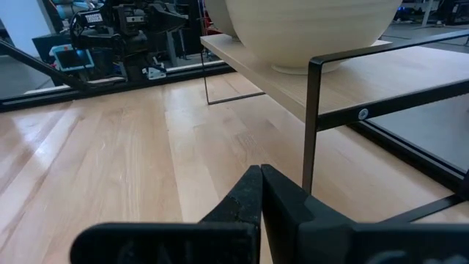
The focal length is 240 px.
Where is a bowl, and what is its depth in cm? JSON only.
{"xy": [292, 30], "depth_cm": 16.9}
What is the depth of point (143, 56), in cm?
68.4
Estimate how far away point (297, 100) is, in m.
0.167
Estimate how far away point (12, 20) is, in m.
2.036
